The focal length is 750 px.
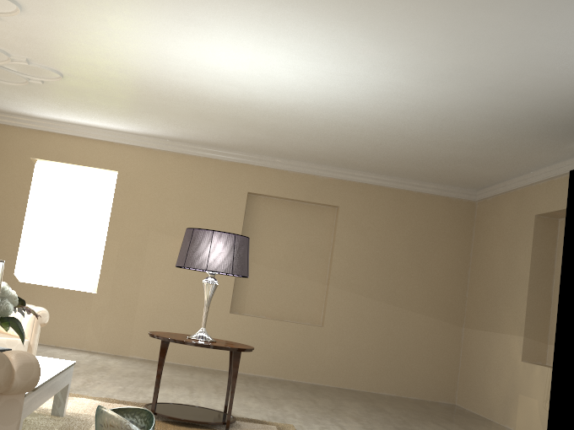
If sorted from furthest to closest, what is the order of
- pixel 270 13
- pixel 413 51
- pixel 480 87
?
pixel 480 87 → pixel 413 51 → pixel 270 13

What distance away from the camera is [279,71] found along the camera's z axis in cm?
511

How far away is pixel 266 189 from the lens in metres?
8.26

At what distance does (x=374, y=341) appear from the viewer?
8.25 metres

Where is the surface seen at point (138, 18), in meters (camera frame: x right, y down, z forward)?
(-0.90, -1.19, 4.45)

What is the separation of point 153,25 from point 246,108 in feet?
5.96

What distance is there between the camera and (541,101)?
5.01 m

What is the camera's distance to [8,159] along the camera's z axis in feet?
26.0

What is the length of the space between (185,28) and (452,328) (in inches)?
203

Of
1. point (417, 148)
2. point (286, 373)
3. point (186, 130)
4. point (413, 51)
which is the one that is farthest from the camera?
point (286, 373)

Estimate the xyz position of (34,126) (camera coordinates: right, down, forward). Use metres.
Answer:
(-2.75, -0.97, 7.97)

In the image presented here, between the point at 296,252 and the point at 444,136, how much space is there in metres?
2.65

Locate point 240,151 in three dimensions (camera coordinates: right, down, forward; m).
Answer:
(-0.52, -0.70, 8.21)

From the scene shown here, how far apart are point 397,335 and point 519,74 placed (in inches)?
170

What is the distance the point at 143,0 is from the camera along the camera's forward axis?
13.6 ft

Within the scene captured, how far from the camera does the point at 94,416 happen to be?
14.0ft

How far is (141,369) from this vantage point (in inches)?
274

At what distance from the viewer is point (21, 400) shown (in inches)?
90.7

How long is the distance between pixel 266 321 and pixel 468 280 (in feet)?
7.54

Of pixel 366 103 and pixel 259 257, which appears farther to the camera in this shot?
pixel 259 257

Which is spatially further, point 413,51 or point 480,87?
point 480,87

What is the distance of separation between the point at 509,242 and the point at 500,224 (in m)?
0.34

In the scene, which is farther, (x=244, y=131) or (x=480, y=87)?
(x=244, y=131)
